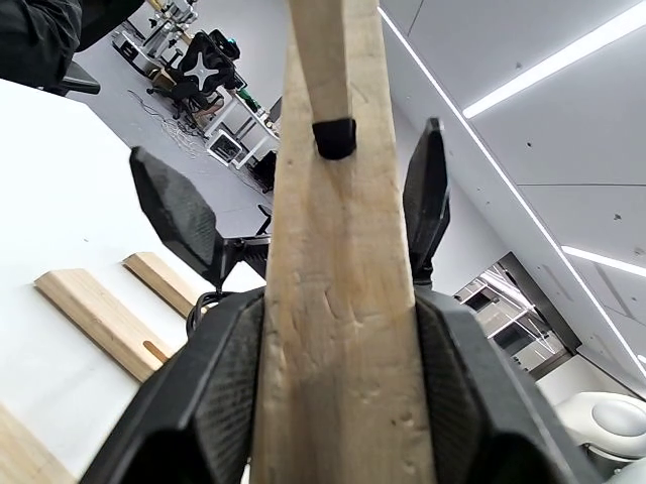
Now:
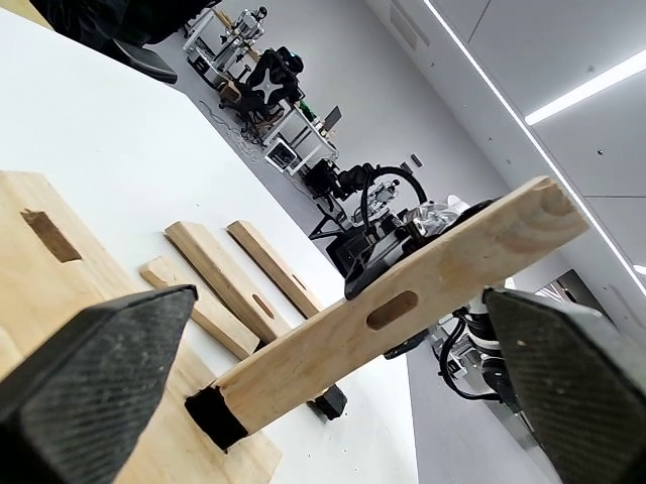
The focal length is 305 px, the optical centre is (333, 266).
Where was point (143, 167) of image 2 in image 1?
[11, 208]
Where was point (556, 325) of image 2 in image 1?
on the gripper
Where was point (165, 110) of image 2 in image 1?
[50, 129]
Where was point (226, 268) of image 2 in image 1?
[110, 317]
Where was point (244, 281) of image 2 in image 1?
[135, 327]
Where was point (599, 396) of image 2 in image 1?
on the gripper
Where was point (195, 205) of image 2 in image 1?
[80, 241]
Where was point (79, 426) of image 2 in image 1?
on the gripper
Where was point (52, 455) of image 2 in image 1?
on the gripper
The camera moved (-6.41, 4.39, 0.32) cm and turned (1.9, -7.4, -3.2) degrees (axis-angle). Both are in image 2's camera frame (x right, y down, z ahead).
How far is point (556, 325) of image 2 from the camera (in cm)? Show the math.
Match in image 1: it moves with the camera, so can't triangulate
Estimated depth: about 6.0 cm
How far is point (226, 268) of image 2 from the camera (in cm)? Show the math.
Match in image 1: (110, 317)
Lens distortion: small
Without the rotation = (110, 317) rotated by (-1.9, 7.4, 3.2) degrees = (162, 312)
Shift in x = 162 - 226 = -64 px
Pixels from centre = 162 - 333 = -171 px
Depth = (focal length * move right - pixels from centre * move ahead) / shift = (305 * (-6.41) - (-171) * 0.32) / (-64) = (-1955.05 - (-54.72)) / (-64) = -1900.33 / (-64) = 29.7 cm
